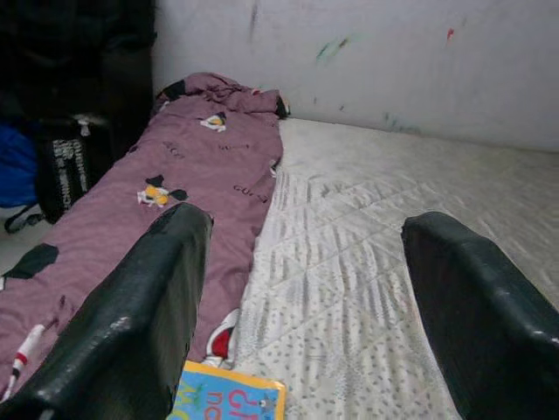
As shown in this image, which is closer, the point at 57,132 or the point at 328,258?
the point at 328,258

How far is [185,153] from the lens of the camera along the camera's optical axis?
3.346 ft

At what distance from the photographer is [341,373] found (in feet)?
1.730

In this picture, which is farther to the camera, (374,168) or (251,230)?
(374,168)

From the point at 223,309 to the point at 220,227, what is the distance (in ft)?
0.724

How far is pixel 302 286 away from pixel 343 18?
105.9cm

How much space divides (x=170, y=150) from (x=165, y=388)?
101.1cm

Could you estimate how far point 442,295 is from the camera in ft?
0.262

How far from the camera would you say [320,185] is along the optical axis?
3.294ft

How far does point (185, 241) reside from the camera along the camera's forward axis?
77 mm

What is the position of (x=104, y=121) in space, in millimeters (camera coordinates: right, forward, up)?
(-581, 1185, 279)

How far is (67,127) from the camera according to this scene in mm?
1182

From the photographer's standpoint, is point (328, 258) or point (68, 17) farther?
point (68, 17)

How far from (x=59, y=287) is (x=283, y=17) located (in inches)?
45.73

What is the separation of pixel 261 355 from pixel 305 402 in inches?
3.59

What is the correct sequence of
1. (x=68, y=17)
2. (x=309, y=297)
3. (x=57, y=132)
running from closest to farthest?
1. (x=309, y=297)
2. (x=68, y=17)
3. (x=57, y=132)

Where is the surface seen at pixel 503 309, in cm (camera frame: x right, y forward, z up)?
(3.8, 6.1, -1.8)

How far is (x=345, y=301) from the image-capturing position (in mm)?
648

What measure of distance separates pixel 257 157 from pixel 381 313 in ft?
1.920

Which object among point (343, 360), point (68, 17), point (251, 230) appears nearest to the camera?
point (343, 360)

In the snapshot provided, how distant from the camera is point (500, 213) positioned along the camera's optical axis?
0.990m

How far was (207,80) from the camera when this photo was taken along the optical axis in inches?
54.03

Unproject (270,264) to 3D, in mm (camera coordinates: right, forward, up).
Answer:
(-17, 709, -118)
